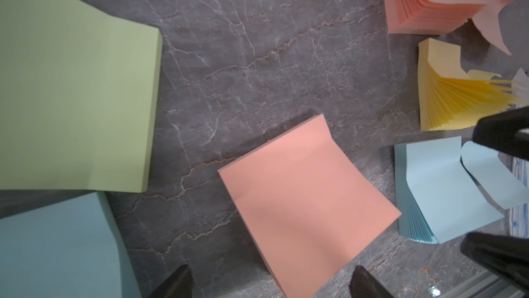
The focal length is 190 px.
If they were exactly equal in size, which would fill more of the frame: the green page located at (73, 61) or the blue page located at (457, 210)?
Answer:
the green page
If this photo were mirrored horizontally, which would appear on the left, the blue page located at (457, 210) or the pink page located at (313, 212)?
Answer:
the blue page
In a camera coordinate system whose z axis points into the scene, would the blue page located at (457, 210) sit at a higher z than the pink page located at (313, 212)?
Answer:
yes
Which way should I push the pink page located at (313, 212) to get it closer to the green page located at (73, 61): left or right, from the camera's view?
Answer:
left
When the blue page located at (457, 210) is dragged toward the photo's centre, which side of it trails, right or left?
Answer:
right
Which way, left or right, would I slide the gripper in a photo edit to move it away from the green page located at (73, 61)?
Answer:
right
